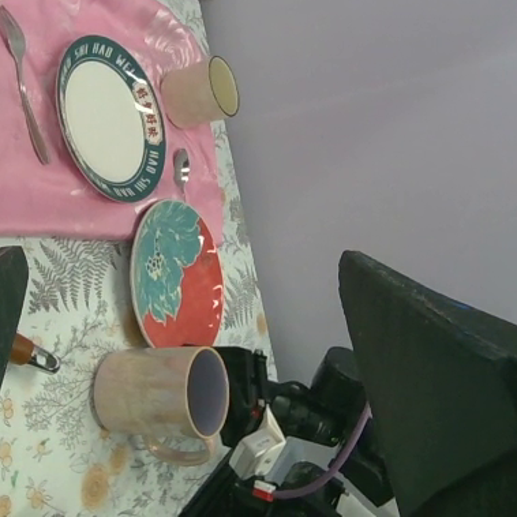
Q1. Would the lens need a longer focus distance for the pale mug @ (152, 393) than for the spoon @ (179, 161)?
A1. no

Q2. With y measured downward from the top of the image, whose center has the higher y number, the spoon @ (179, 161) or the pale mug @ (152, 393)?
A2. the pale mug

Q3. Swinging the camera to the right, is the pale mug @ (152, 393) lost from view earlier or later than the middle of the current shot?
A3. earlier

